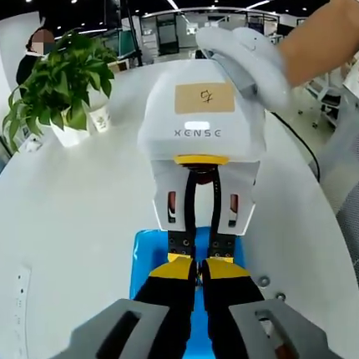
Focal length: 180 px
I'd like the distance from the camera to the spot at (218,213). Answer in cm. Around 13.7 cm
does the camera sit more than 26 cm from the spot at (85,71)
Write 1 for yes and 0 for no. 1
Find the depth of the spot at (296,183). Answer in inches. Around 10.7 in
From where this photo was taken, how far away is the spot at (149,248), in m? Around 0.216 m
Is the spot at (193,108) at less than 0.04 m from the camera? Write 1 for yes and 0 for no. 0
